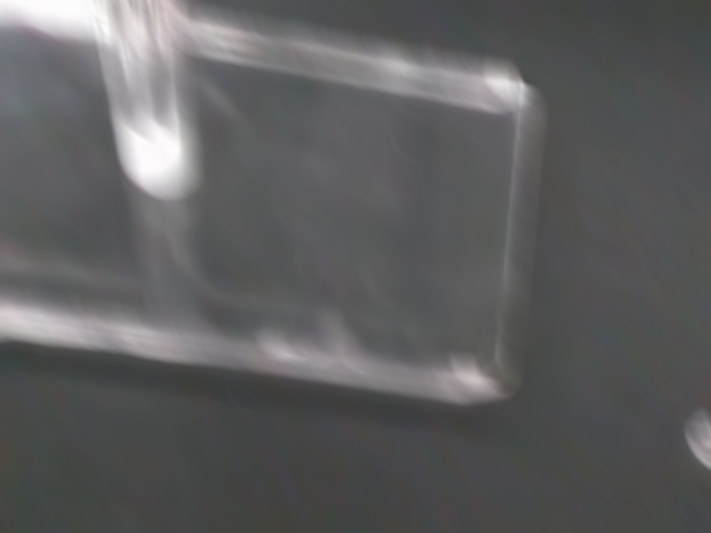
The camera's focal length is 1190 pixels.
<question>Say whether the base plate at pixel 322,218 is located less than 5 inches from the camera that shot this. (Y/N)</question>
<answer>N</answer>
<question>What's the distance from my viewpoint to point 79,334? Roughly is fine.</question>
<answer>12 inches</answer>
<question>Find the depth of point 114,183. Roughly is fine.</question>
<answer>13 inches</answer>
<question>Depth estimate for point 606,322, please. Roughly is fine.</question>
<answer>13 inches</answer>
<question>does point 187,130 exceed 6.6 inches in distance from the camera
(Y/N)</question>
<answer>Y</answer>
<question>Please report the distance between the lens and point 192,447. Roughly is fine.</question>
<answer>12 inches</answer>
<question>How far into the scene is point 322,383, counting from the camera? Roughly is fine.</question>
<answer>12 inches</answer>
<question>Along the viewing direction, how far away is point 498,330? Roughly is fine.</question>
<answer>13 inches</answer>
